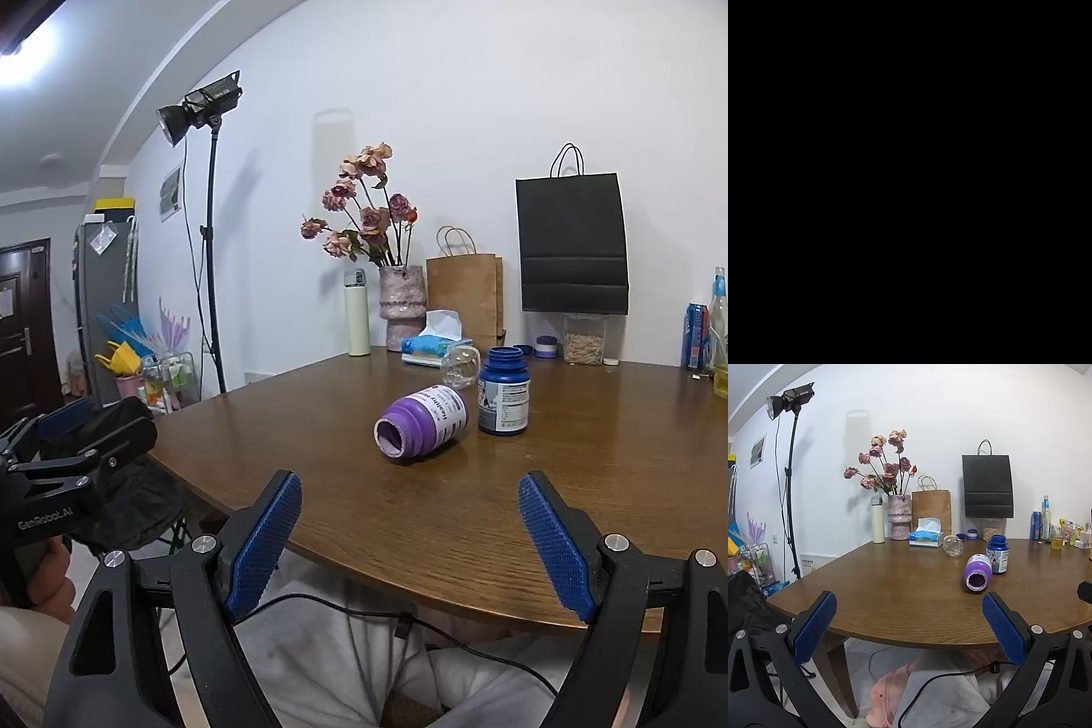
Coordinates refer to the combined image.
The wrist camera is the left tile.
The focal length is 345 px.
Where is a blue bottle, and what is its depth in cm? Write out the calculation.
Pixel: (504, 392)
Edges: (504, 347), (504, 435)
Size in the image = 435 − 347 = 88 px
Actual size ≈ 10.6 cm
Depth = focal length × actual size ÷ size in the image = 345 × 10.6 ÷ 88 = 41.6 cm
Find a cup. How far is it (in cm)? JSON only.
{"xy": [460, 367], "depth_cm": 57.9}
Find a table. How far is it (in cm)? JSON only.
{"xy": [612, 476], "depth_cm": 28.3}
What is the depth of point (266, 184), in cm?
117.7
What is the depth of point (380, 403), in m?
0.54
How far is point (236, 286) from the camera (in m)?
1.39
